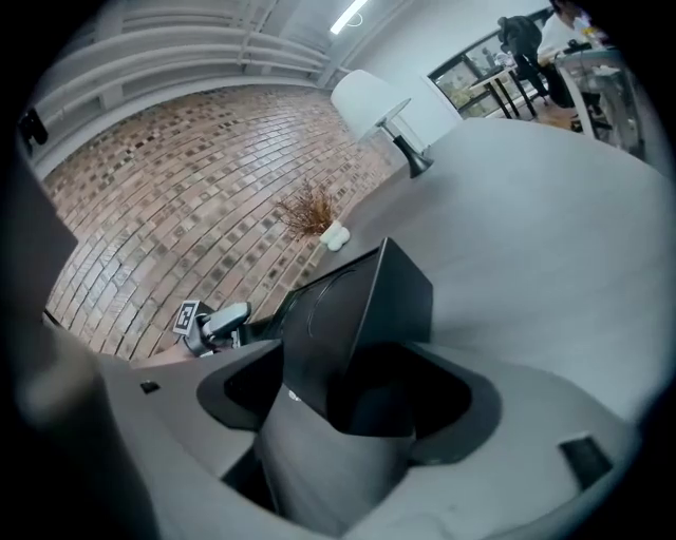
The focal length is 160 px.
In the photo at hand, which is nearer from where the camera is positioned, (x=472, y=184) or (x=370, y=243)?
(x=472, y=184)

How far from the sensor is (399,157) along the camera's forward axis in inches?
95.66

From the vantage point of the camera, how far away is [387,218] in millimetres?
417

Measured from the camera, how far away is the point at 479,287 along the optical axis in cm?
12.0

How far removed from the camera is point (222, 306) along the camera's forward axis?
1.726 ft

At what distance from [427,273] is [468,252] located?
0.056 m

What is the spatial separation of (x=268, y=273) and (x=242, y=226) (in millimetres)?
256

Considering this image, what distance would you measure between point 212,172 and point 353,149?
143.2 centimetres

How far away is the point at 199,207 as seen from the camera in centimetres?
55.0

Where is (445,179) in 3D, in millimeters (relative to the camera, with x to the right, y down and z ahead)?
(238, -197, 291)

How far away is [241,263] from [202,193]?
400mm

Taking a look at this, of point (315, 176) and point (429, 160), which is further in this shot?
point (315, 176)

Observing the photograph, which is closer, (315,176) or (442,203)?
(442,203)

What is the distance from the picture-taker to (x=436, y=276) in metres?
0.171

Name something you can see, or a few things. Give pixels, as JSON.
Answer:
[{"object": "tray", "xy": [339, 307]}]

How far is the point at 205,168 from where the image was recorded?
0.594m

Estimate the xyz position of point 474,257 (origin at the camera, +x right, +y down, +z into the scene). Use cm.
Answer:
(14.7, -1.0, 14.1)

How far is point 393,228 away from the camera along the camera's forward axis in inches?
13.66
